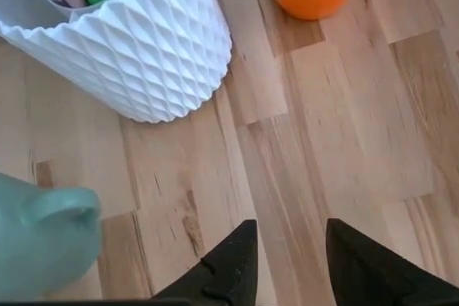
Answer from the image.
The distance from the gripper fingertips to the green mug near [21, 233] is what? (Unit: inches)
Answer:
6.2
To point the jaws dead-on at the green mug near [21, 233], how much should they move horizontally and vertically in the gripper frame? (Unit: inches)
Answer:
5.6 to the left, 1.3 down
